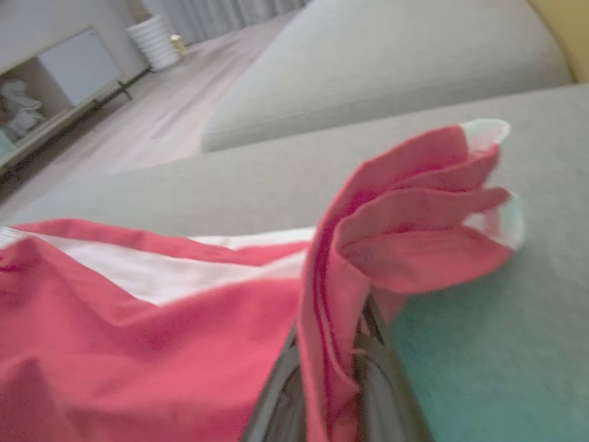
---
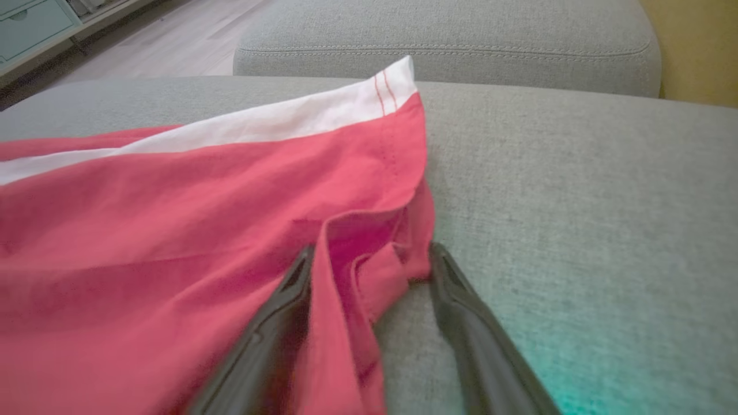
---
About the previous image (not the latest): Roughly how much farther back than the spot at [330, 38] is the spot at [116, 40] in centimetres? 258.1
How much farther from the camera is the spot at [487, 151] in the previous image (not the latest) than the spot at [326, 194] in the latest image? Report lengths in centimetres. 2.4
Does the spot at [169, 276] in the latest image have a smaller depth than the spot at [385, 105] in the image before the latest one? yes
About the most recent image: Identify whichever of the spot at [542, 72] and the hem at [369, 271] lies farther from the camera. spot at [542, 72]
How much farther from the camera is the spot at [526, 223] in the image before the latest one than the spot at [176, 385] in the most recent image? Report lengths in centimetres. 9.5
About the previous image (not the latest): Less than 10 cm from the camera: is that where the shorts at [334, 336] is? yes
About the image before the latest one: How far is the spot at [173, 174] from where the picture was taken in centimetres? 40.2
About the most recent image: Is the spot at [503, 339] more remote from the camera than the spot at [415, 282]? no
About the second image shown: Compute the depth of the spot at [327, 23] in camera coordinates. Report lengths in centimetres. 35.7
